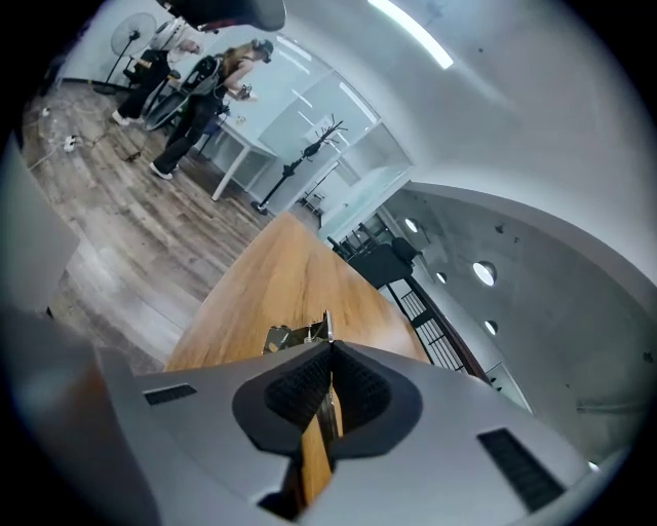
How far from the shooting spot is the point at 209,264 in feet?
3.755

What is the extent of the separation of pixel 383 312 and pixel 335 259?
0.338m

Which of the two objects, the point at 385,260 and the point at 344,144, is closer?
the point at 385,260

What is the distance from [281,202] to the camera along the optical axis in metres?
2.762

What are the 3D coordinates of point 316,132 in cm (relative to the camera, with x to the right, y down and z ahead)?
(-26.1, -220.6, 210.2)

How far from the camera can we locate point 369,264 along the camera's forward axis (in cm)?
156.3

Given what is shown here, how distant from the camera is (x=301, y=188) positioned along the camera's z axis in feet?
8.739

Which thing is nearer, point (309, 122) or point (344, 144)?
point (309, 122)

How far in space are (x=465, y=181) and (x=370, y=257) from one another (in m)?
1.707

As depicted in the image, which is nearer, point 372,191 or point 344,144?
point 344,144

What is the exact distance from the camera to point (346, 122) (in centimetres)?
211.7

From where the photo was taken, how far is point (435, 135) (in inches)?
85.29

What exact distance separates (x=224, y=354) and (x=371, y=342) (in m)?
0.376

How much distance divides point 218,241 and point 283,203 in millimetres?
1713

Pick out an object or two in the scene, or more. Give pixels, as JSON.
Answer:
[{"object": "metal clip", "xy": [297, 336]}]

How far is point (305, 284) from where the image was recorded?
0.371 metres

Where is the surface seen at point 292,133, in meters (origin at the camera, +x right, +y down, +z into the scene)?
(-0.676, -2.222, 2.103)

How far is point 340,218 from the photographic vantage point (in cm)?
350.6
